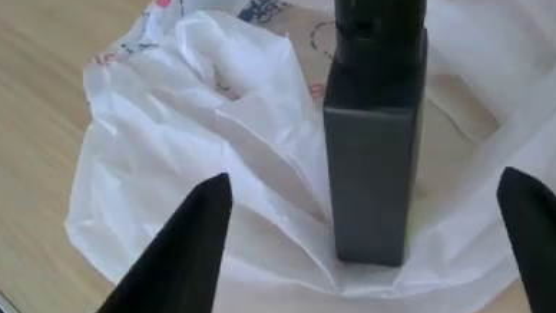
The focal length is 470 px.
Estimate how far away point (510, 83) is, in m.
0.294
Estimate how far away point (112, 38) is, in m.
0.395
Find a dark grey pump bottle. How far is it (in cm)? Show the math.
Pixel: (376, 118)
Edges: (324, 103), (421, 111)
Size in pixels = sqrt((421 - 324)^2 + (111 - 103)^2) = 97 px
Real size ≈ 3.1 cm
Depth = focal length * real size / size in pixels = 470 * 3.1 / 97 = 15.0 cm
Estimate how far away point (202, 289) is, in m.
0.099
